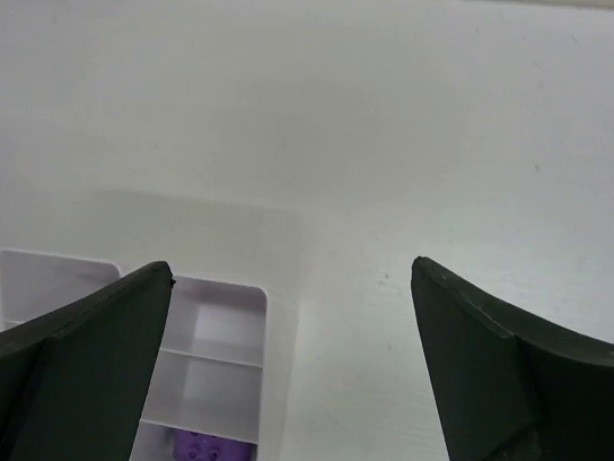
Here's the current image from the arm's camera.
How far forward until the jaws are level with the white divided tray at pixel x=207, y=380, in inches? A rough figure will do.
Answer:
2
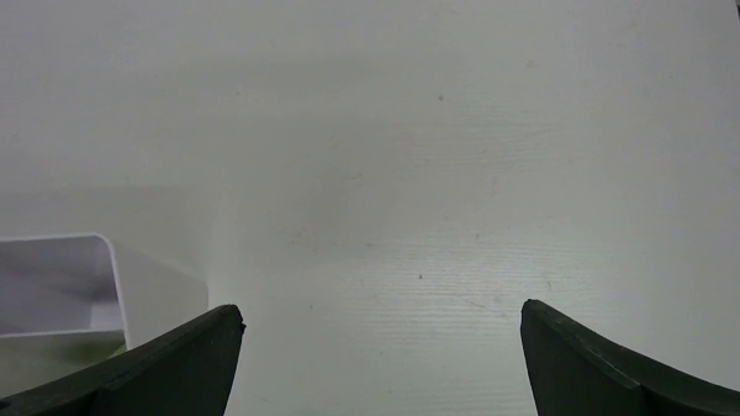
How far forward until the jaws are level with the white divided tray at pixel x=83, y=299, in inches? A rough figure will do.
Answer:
5
